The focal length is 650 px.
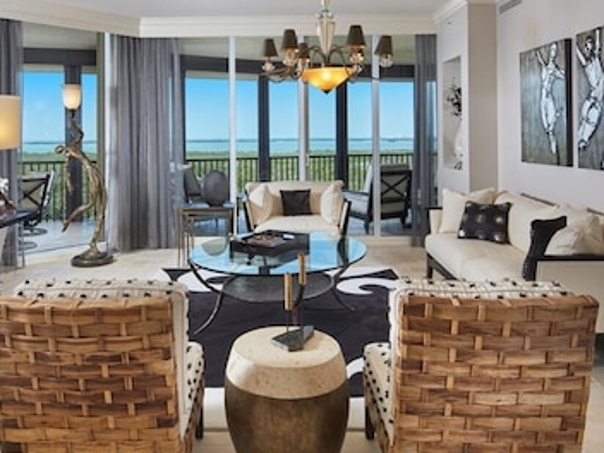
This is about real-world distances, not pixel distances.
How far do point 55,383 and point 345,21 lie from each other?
6.48 m

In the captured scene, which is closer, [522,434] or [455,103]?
[522,434]

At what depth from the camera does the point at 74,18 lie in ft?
22.3

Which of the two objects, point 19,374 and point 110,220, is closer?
point 19,374

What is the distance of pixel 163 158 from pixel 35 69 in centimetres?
197

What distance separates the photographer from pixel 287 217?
6.74 metres

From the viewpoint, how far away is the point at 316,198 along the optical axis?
695cm

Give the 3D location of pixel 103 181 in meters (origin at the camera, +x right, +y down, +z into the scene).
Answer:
(-2.29, -0.52, 7.35)

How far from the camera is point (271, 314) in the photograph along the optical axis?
4.64 meters

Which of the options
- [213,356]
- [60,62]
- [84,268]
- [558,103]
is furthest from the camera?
[60,62]

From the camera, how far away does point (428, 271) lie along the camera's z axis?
5974 millimetres

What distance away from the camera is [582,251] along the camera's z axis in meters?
3.70

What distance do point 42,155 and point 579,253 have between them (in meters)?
7.18

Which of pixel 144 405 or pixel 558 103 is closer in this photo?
pixel 144 405

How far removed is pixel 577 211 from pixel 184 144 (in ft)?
16.2

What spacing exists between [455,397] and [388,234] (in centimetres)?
629

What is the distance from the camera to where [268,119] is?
8.26m

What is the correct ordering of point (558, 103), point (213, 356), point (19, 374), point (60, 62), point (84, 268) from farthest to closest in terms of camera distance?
point (60, 62) → point (84, 268) → point (558, 103) → point (213, 356) → point (19, 374)

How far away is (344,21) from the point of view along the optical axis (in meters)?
7.57

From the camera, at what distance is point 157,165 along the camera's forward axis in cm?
763

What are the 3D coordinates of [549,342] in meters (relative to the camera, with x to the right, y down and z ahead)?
(0.70, 0.33, 1.90)

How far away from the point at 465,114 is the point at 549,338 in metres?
5.01

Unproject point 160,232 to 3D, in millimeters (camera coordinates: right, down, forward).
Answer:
(-1708, 72, 7710)
